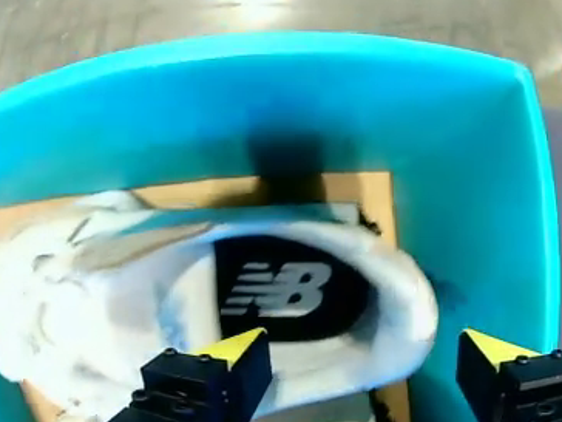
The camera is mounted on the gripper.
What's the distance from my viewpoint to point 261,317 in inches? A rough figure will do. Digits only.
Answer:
7
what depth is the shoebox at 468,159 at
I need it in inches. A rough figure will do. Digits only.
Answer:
5
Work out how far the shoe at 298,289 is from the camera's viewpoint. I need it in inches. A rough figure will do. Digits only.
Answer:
7
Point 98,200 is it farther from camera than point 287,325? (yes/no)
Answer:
Yes
